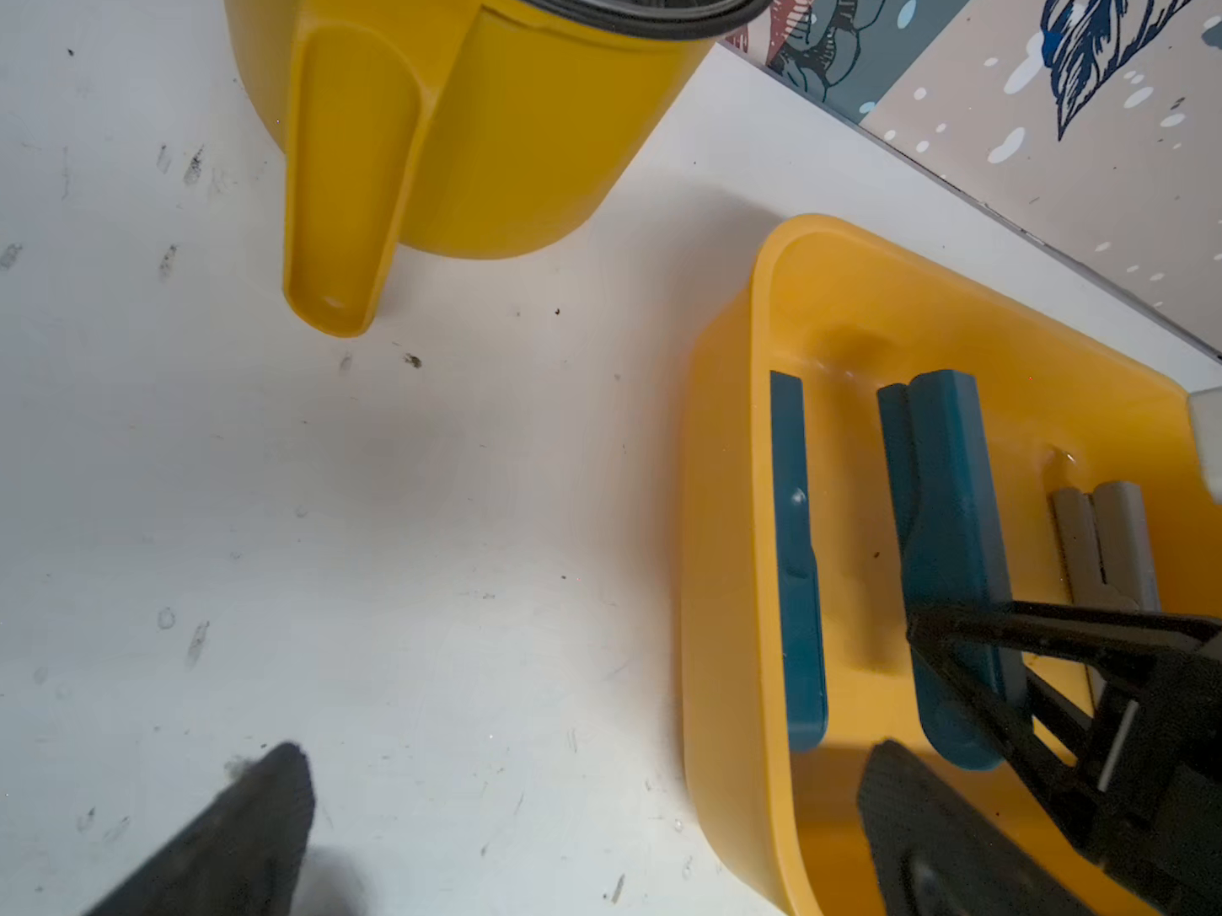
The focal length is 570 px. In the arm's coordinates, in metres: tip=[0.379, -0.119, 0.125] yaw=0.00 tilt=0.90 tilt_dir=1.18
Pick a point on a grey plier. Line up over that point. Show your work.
Grey plier: at (1106, 547)
Going straight down, the gripper lands at: (440, 716)
Error right in the image: about 0.381 m
Error up in the image: about 0.076 m
Image right, in the arm's axes = (cos(yaw), sin(yaw)) = (cos(0.00), sin(0.00)) = (1.000, 0.000)
Image up, in the arm's axes = (-sin(yaw), cos(yaw)) = (0.000, 1.000)
Move = error right * image right + error up * image up = 0.381 * (1.000, 0.000) + 0.076 * (0.000, 1.000) = (0.381, 0.076) m
Target = tip + move = (0.379, -0.119) + (0.381, 0.076) = (0.760, -0.043) m
Distance to move = sqrt(0.381^2 + 0.076^2) = 0.389 m
Lined up to begin with (within 0.02 m)? 0.389 >= 0.02, so no
